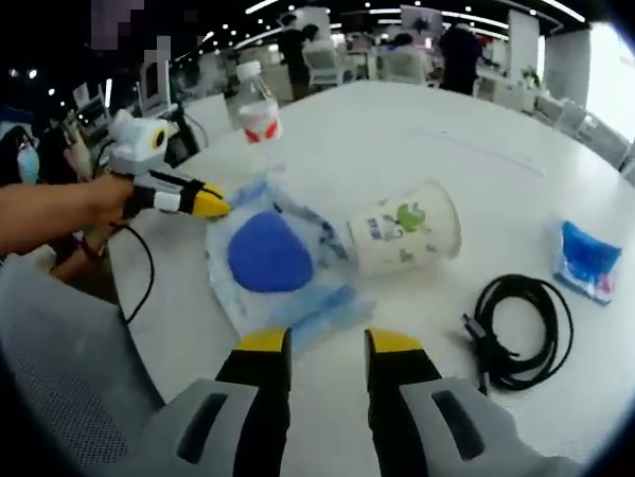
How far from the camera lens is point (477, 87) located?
1685 millimetres

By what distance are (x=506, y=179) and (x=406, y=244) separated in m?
0.271

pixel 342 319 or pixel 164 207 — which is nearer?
pixel 342 319

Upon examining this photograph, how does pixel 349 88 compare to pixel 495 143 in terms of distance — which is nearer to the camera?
pixel 495 143

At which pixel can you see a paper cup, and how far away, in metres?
(401, 228), 0.148 metres

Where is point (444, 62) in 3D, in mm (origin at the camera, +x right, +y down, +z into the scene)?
(1371, -1926, 1585)

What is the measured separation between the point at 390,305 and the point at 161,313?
232mm

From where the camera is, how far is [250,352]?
0.085 metres

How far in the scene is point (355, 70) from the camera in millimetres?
2527

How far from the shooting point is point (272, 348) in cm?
8.9

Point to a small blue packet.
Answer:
(588, 260)

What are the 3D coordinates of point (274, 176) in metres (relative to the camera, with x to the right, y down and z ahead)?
(-0.067, -0.095, 0.334)

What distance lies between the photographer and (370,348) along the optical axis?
0.299ft

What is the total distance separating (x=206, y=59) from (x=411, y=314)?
5224mm

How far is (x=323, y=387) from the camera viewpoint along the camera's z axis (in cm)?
13.5

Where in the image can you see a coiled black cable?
(517, 327)

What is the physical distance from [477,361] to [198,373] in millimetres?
224

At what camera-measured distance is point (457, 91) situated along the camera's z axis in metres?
1.744

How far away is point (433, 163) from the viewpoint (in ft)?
0.982
